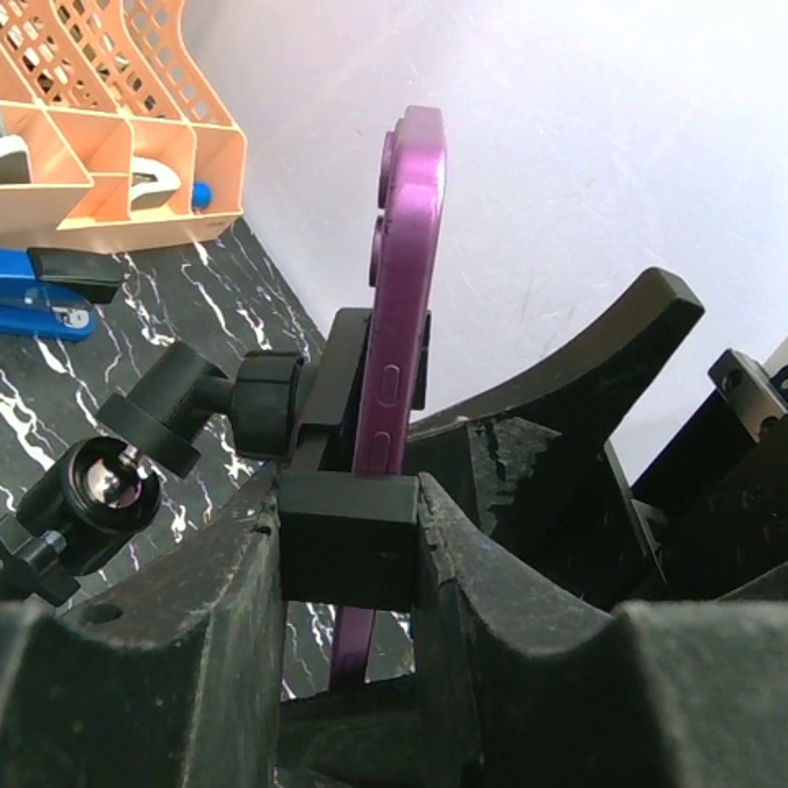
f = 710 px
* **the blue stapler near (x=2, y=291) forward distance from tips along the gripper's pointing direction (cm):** 24.2
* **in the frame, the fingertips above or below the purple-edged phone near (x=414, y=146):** below
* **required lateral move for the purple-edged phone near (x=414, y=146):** right
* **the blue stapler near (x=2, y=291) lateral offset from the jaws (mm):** left: 214
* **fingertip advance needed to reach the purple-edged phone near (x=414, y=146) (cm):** 1.9
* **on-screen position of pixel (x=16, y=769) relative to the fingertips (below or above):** below
